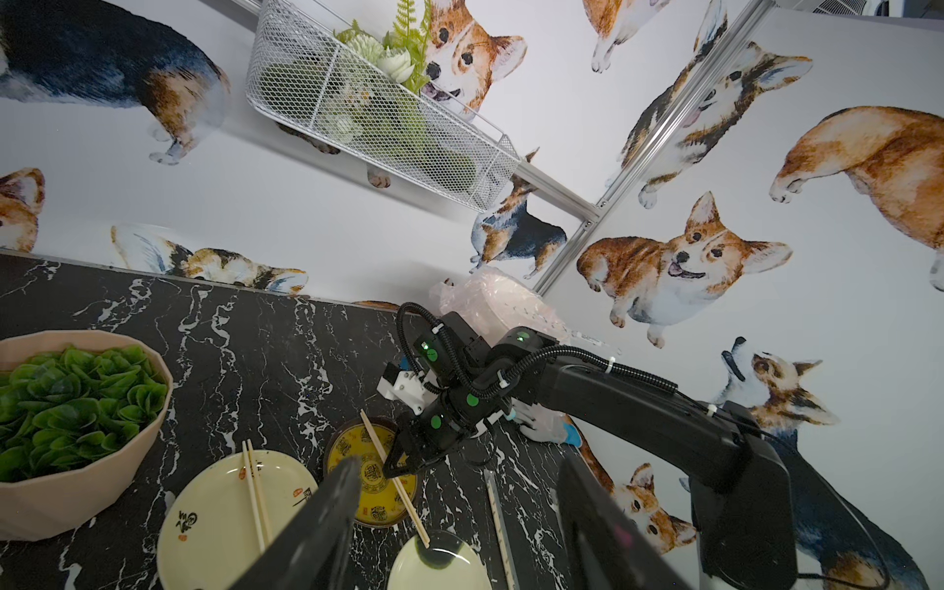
[request] Should you shift left or right to be lined up with the yellow plate near (381, 511)?
[reply] Left
[request] how do i move the hand so it points straight at the cream plate near (208, 545), left/right and up/down
[reply] 25 centimeters left; 27 centimeters down
[request] Work out how far the yellow plate near (381, 511) is from the camera's viewpoint.
[reply] 44 centimeters
[request] Distance the end effector must still advance to draw level with the cream plate near (208, 545)?
[reply] 12 centimeters
